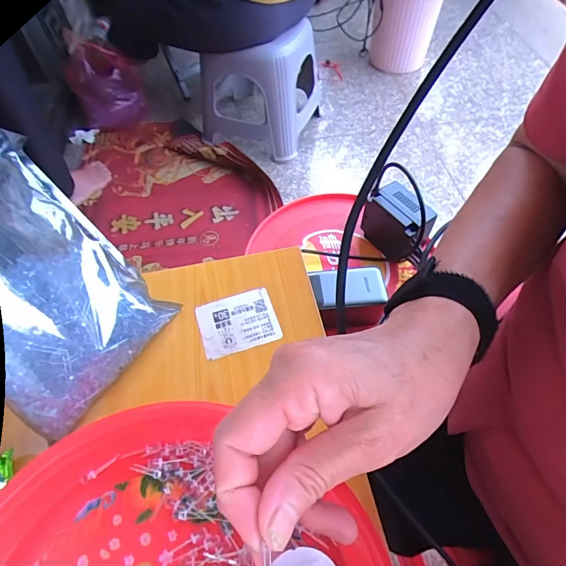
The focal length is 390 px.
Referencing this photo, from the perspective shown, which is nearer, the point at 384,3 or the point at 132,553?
the point at 132,553

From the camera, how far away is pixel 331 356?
16.4 cm

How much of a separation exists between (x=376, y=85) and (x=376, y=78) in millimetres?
74

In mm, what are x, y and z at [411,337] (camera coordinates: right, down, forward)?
(60, 26, 184)

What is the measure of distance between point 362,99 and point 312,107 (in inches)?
8.60

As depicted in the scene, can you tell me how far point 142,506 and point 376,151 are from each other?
1157mm

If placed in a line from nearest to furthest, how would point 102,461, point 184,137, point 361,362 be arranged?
point 361,362 → point 102,461 → point 184,137

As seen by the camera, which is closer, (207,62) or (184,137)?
(207,62)

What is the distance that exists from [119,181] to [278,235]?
0.763m

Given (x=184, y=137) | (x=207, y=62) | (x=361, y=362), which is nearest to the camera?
(x=361, y=362)

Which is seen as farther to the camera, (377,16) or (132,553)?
(377,16)

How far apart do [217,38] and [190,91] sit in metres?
0.432

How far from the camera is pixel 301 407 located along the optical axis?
0.520ft

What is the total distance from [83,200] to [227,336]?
1.005 metres

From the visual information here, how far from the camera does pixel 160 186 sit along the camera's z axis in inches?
43.81

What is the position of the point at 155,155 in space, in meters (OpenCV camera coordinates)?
(-0.388, -0.387, 1.199)

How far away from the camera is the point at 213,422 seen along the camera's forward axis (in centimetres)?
24.6

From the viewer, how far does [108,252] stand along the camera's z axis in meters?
0.285

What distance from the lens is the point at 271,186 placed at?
1.113m

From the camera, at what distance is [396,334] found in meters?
0.188

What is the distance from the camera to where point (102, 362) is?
0.262m

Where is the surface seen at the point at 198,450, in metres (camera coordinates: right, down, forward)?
(-0.054, 0.107, 0.252)

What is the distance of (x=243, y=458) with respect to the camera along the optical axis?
0.159 metres
